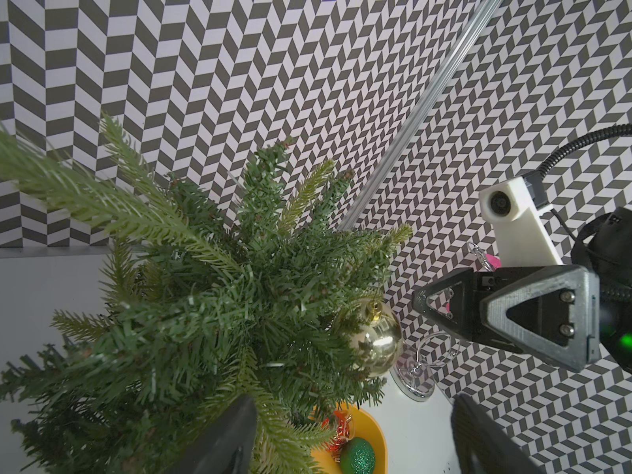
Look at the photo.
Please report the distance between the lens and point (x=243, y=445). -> approx. 3.4 in
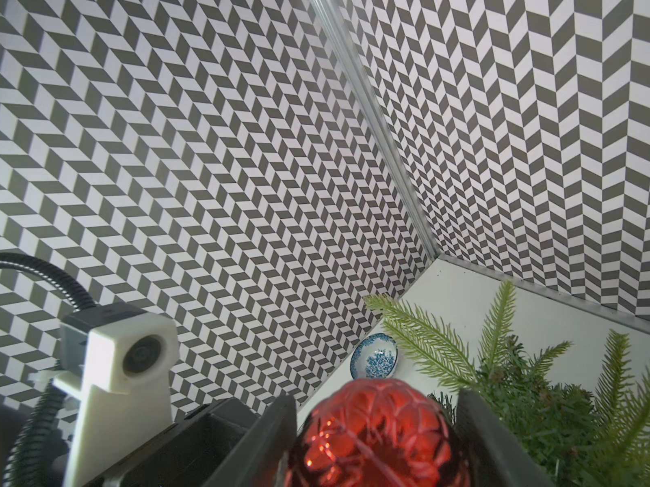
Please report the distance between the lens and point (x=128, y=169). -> approx. 19.7 in
